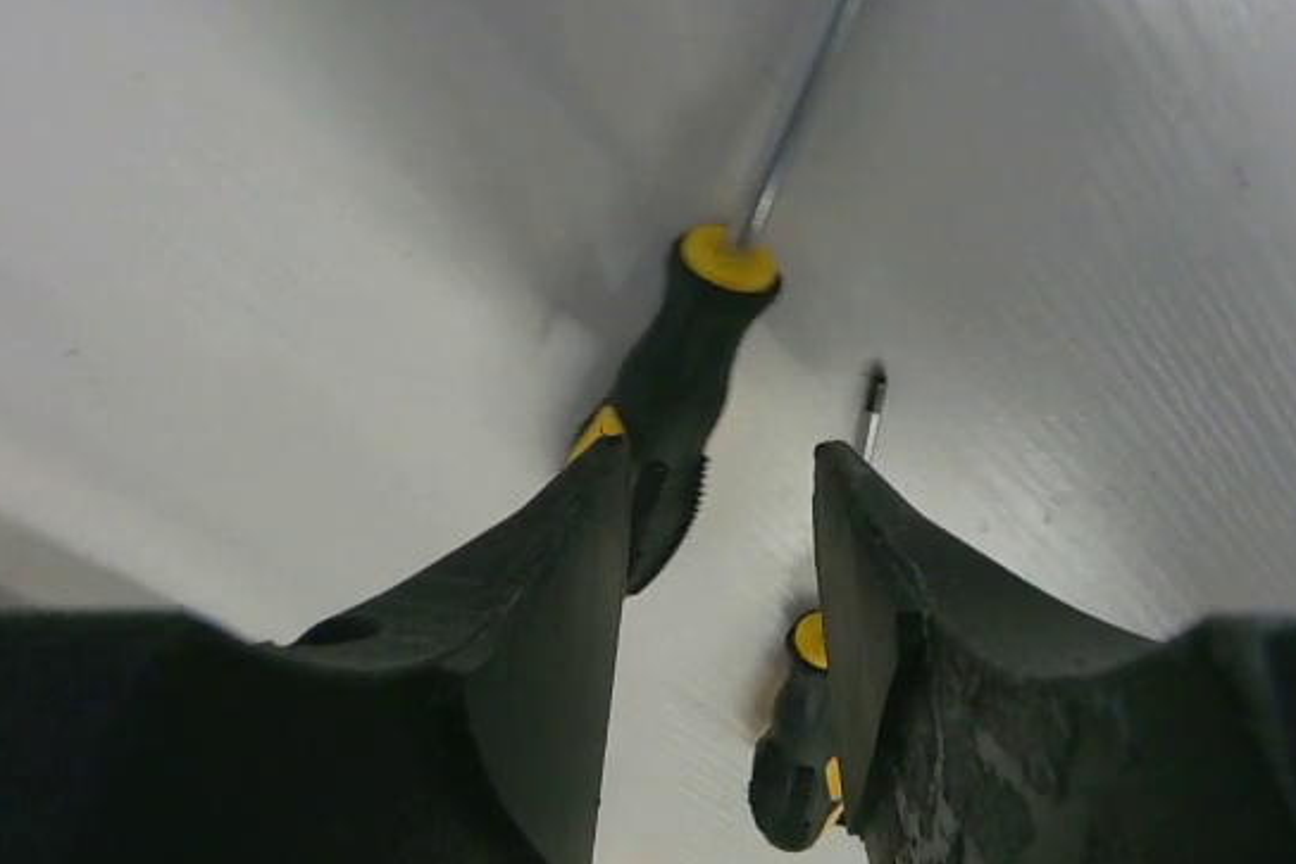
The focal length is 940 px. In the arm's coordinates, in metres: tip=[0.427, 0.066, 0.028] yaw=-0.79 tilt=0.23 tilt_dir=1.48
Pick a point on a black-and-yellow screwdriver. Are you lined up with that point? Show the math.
Black-and-yellow screwdriver: at (665, 398)
Spot straight below the gripper: (730, 423)
Offset right in the picture ~ -0.010 m
Offset up in the picture ~ 0.008 m
Picture right, in the arm's axes = (cos(yaw), sin(yaw)) = (cos(-0.79), sin(-0.79)) = (0.704, -0.710)
Picture up, in the arm's axes = (-sin(yaw), cos(yaw)) = (0.710, 0.704)
Move = offset right * picture right + offset up * picture up = -0.010 * (0.704, -0.710) + 0.008 * (0.710, 0.704) = (-0.001, 0.013) m
New position = tip + move = (0.427, 0.066) + (-0.001, 0.013) = (0.426, 0.079) m
Length of the move = sqrt((-0.001)**2 + 0.013**2) = 0.013 m
Lined up (within 0.02 m)? 0.013 < 0.02, so yes
